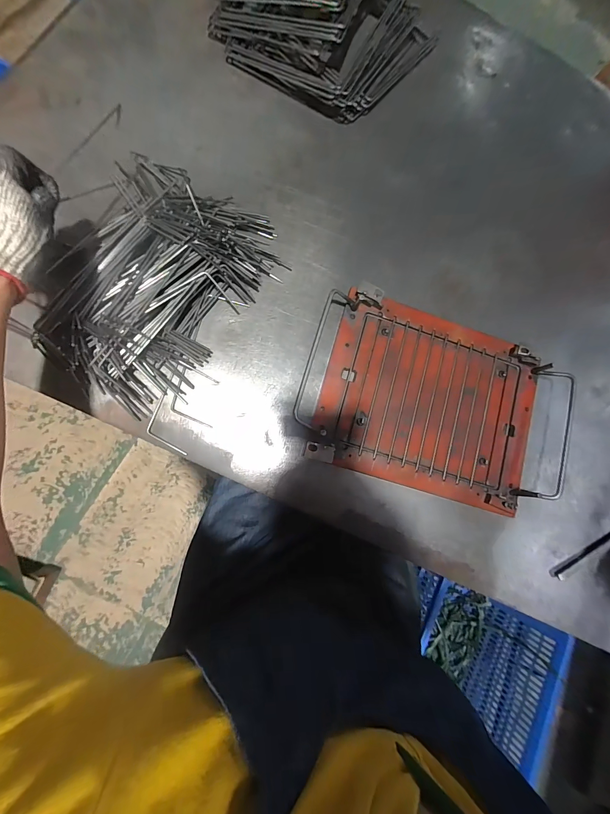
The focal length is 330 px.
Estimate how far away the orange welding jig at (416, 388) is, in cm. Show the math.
Edge pixels: (305, 365), (529, 431)
Real span ~ 31.2 cm
Apparent span = sqrt((529 - 305)**2 + (431 - 365)**2) = 234 px
Distance = focal length * real span / apparent span = 330 * 31.2 / 234 = 44.0 cm
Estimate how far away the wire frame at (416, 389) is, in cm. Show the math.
Edge pixels: (306, 362), (569, 443)
Real span ~ 36.8 cm
Apparent span = sqrt((569 - 306)**2 + (443 - 362)**2) = 275 px
Distance = focal length * real span / apparent span = 330 * 36.8 / 275 = 44.2 cm
